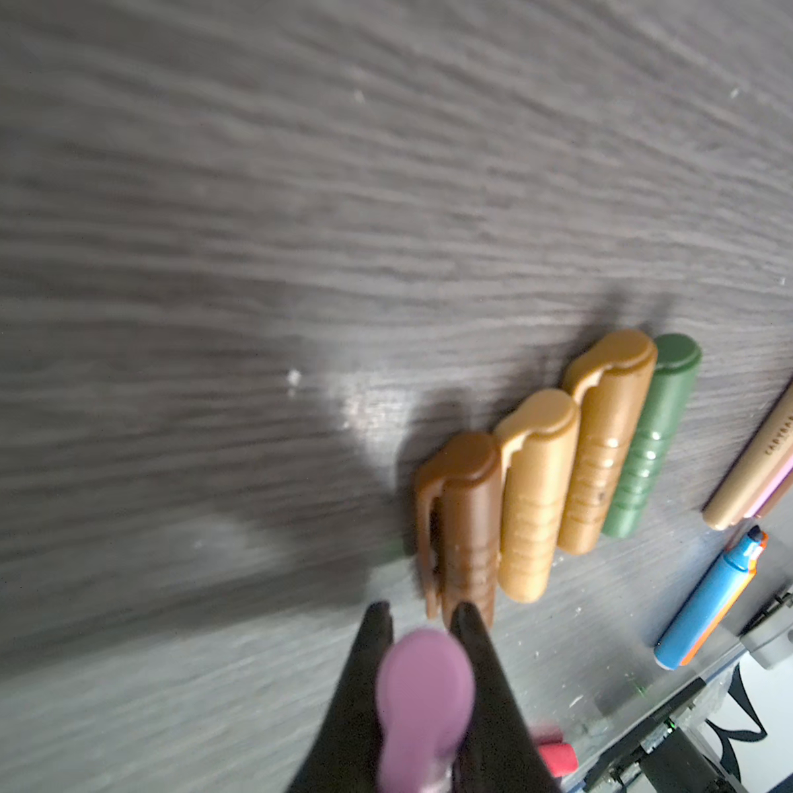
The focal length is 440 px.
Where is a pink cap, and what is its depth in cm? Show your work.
Location: (425, 686)
Endpoints: (377, 711), (471, 711)
Size in the image = 471 − 377 = 94 px
Real size ≈ 1.3 cm
Depth = focal length × real size / size in the image = 440 × 1.3 / 94 = 6.1 cm
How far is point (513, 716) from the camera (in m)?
0.06
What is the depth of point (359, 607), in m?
0.10
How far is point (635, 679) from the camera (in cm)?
34.1
